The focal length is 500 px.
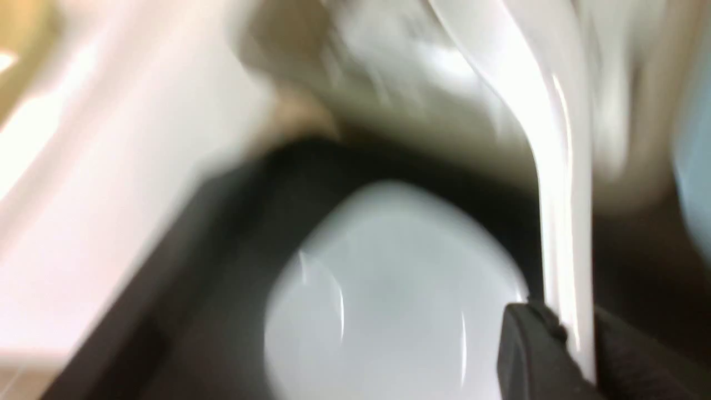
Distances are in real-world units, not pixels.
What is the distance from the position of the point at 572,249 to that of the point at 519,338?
30mm

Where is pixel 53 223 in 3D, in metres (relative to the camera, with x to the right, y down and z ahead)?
(-0.233, 0.011, 0.378)

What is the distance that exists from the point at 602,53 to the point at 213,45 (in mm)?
306

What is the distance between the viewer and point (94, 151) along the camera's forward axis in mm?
397

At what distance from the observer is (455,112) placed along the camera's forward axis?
0.260 meters

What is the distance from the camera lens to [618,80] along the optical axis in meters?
0.263

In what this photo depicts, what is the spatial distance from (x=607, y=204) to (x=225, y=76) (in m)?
0.301

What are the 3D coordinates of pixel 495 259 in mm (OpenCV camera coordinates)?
(69, 27, 269)

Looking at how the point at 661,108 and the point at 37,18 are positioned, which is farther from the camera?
the point at 37,18

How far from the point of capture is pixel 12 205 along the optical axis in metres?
0.383

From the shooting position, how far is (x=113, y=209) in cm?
37.3

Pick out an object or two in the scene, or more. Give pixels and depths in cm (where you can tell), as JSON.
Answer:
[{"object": "white plate", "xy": [389, 289]}, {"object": "spoon", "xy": [555, 139], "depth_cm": 11.4}]

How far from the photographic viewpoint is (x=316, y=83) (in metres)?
0.291

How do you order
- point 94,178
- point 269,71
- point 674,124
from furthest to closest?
point 94,178
point 269,71
point 674,124

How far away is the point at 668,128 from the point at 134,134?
0.363 meters

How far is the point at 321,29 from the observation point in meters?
0.306

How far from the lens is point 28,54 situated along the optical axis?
432 mm
